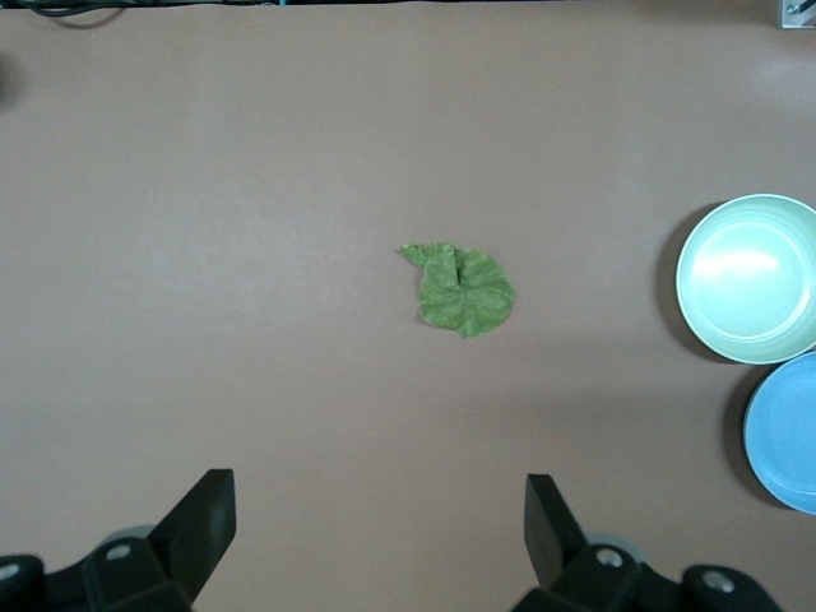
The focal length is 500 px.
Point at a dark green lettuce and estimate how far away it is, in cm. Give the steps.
Position in the image: (459, 288)
Endpoints: (448, 244), (478, 335)
Apparent size = sqrt((478 - 448)^2 + (335 - 244)^2) = 96 px
Physical size: about 11.5 cm
Distance = focal length * physical size / apparent size = 500 * 11.5 / 96 = 59.9 cm
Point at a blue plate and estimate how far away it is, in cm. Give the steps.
Position in the image: (784, 435)
Endpoints: (779, 366), (779, 500)
Apparent size = 500 - 366 = 134 px
Physical size: about 15.9 cm
Distance = focal length * physical size / apparent size = 500 * 15.9 / 134 = 59.3 cm
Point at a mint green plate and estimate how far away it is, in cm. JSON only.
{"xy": [749, 279], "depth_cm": 58.7}
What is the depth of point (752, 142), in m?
0.591
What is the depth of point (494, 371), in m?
0.604
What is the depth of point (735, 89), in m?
0.590
